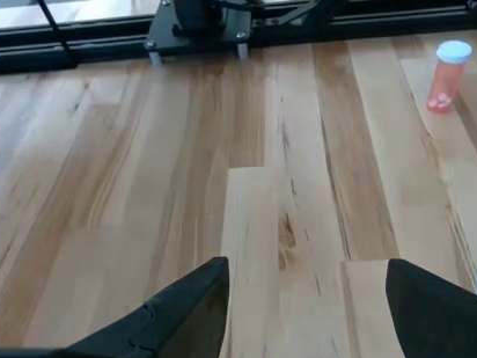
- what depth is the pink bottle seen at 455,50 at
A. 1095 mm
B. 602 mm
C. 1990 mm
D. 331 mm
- D
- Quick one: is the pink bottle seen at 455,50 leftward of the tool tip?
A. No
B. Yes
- A
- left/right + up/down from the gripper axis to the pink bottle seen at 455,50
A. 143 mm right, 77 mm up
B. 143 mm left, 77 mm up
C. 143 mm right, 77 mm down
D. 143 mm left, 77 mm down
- A
